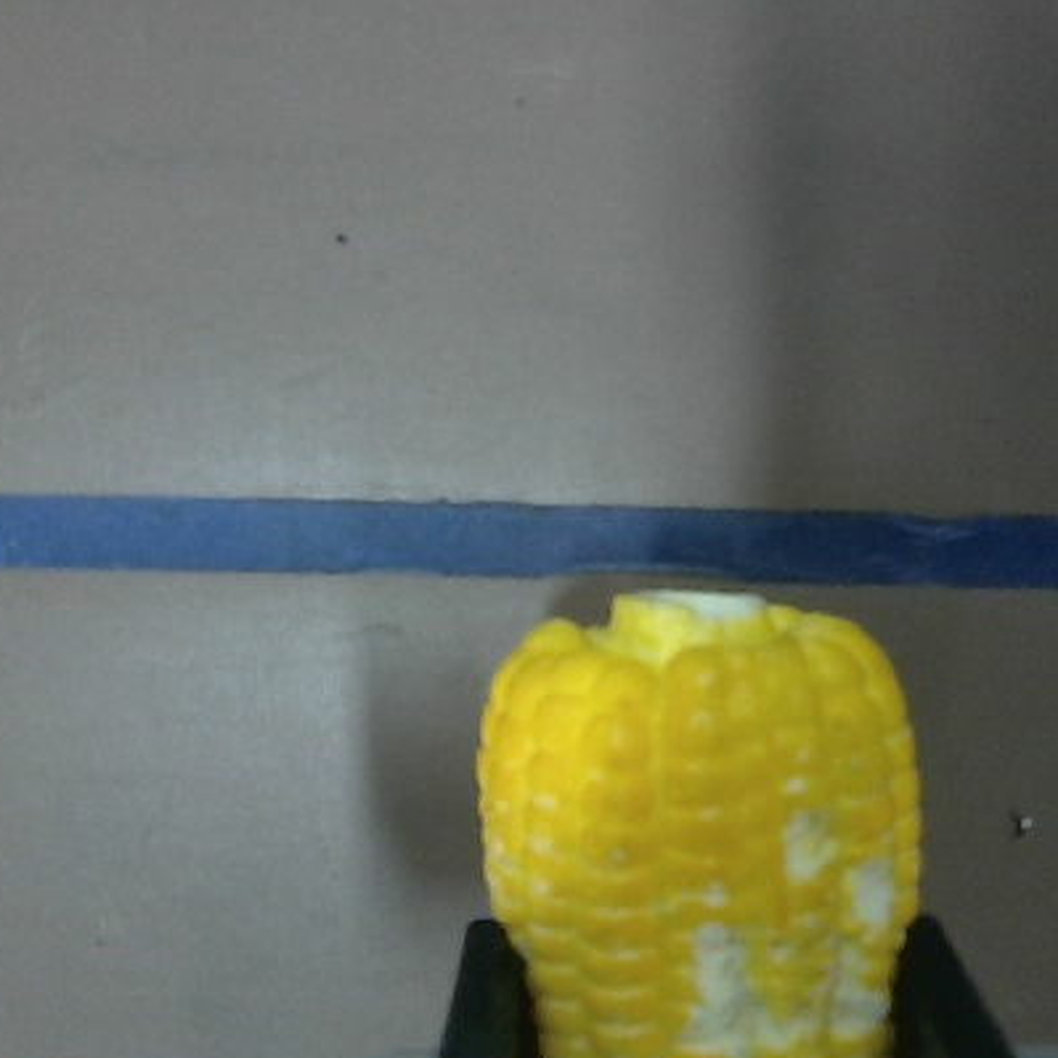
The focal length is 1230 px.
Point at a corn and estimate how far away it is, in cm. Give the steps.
Pixel: (698, 791)
Edges: (489, 886), (916, 886)
Span in pixels = 916 − 489 = 427 px
Actual span ≈ 4.5 cm
Distance from the camera = focal length × actual span ÷ span in pixels = 1230 × 4.5 ÷ 427 = 13.0 cm
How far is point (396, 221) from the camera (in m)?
0.16
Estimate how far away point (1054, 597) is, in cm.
16.6
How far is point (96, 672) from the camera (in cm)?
16.8
